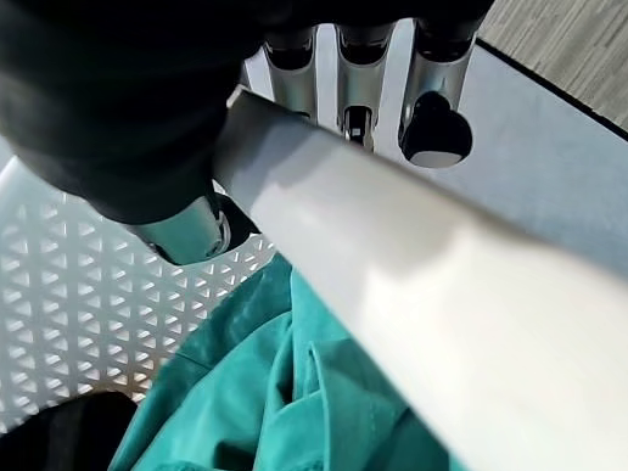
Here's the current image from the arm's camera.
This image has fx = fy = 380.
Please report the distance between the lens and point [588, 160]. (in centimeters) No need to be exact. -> 33 cm
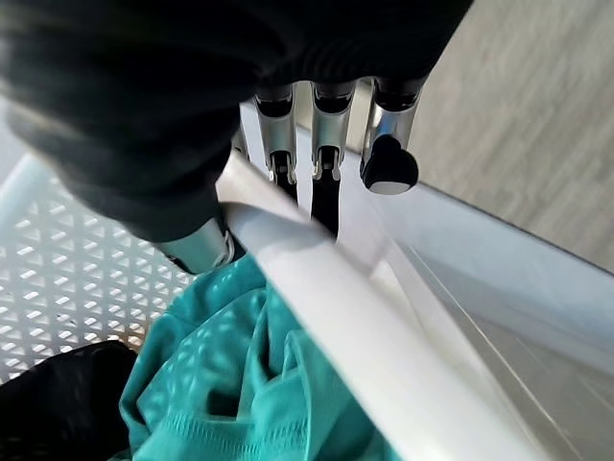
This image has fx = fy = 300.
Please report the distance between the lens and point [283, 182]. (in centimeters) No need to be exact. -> 15 cm
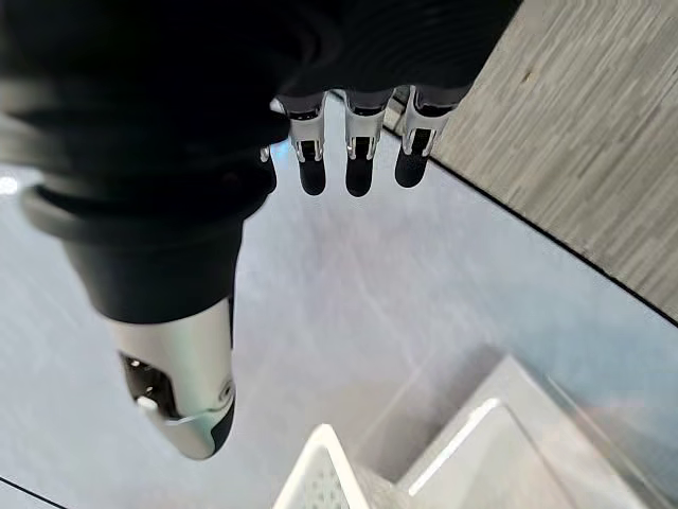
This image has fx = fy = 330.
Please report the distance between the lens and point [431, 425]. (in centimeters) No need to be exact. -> 41 cm
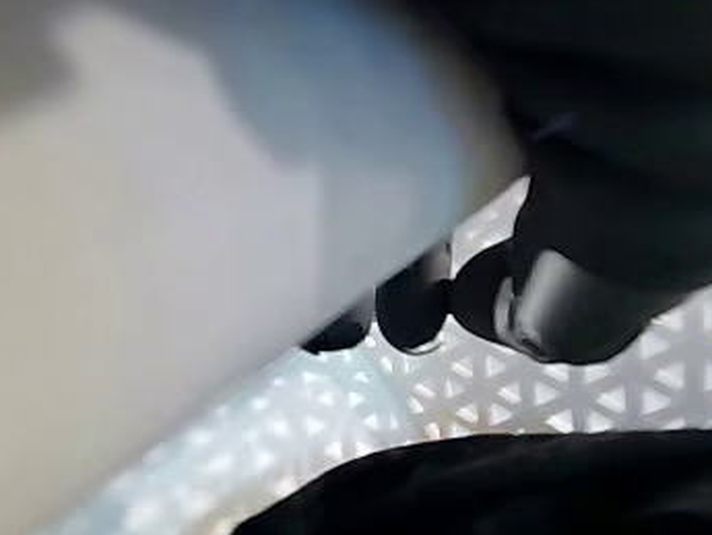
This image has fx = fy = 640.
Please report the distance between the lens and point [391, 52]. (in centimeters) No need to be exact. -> 7 cm
